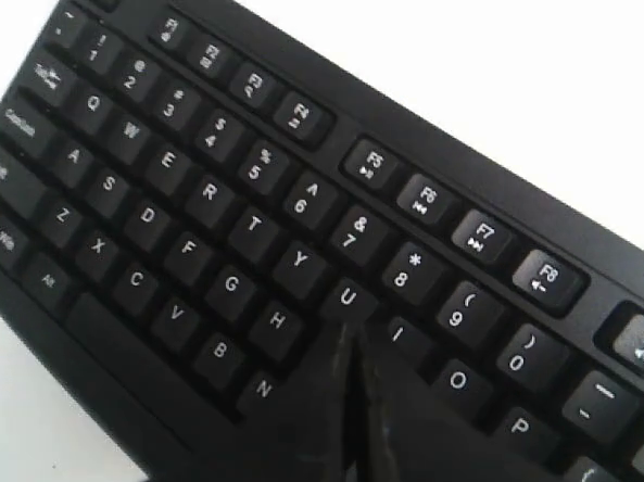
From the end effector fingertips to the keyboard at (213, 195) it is 3.3 inches.
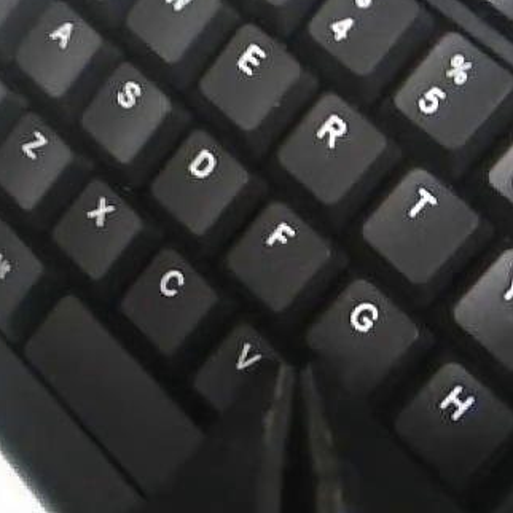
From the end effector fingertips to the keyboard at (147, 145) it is 2.4 inches.
